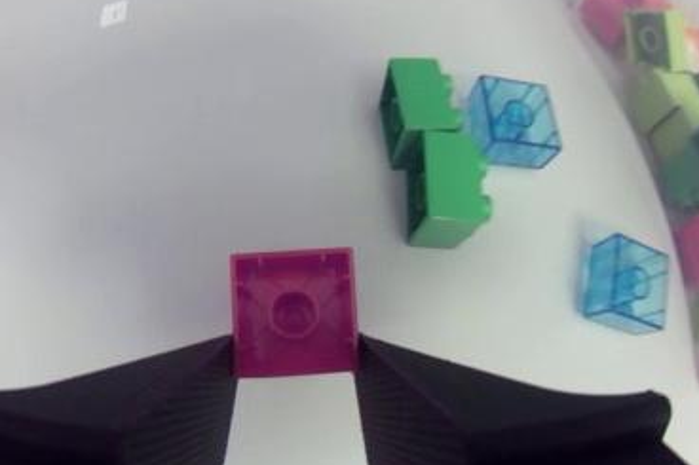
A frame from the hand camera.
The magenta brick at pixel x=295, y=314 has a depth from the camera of 0.105 metres.
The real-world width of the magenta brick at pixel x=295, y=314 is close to 0.030 metres.
